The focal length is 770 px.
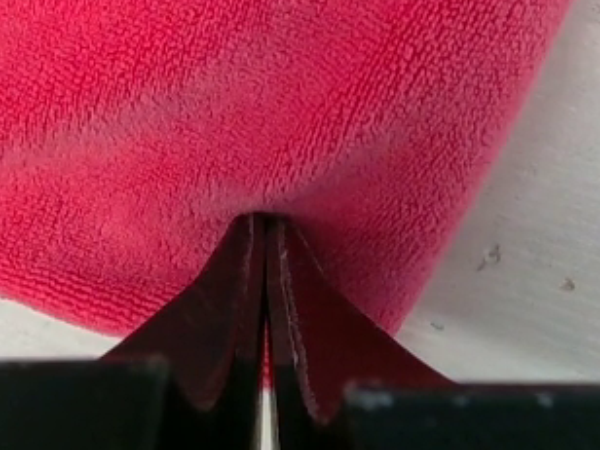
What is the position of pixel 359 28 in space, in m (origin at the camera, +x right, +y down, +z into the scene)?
(0.010, -0.032, 0.122)

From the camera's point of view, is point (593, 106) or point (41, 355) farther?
point (41, 355)

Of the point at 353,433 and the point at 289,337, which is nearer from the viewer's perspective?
the point at 353,433

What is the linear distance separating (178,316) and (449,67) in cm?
5.8

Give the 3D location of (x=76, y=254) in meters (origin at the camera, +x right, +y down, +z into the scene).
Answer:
(-0.046, 0.006, 0.159)

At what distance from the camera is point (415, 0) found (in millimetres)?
117

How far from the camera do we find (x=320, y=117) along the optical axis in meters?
0.130

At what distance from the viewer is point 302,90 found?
0.129m

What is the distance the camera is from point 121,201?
150 mm

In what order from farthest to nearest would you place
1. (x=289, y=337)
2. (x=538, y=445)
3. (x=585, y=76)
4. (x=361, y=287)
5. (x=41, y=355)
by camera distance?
(x=41, y=355) → (x=361, y=287) → (x=585, y=76) → (x=289, y=337) → (x=538, y=445)

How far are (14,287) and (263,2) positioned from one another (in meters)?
0.087

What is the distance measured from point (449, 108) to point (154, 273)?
2.70 inches

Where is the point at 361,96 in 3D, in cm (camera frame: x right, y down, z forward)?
(1.0, -2.1, 12.5)

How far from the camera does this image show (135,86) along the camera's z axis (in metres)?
0.135

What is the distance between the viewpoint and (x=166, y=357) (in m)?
0.084

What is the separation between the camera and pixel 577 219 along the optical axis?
0.139m

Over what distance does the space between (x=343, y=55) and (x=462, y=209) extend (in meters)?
0.035

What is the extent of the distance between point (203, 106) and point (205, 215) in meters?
0.022

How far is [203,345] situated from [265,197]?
0.183 ft

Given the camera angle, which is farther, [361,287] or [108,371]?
[361,287]

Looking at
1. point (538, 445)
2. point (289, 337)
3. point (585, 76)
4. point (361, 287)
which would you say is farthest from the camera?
point (361, 287)

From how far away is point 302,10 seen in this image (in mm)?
123

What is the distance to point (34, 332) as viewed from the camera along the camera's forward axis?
0.635ft
